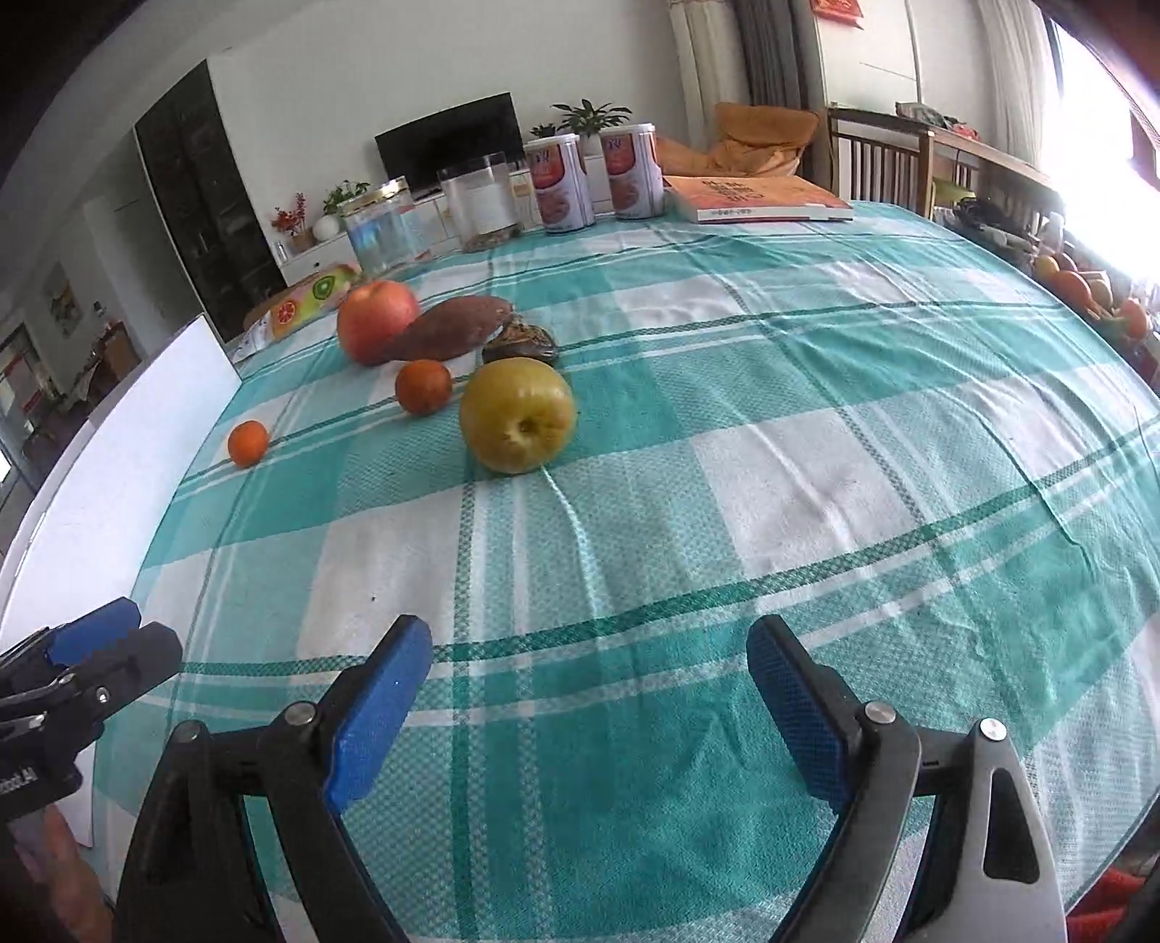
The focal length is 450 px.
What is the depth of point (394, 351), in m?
0.271
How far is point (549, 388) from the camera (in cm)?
17.1
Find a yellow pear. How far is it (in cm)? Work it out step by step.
Position in the image: (519, 416)
Edge pixels: (461, 433), (573, 396)
Span in the image = √((573 - 461)² + (433 - 396)²) = 118 px
Real span ≈ 4.7 cm
Depth = focal length · real span / span in the image = 450 · 4.7 / 118 = 17.9 cm
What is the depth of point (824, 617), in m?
0.126
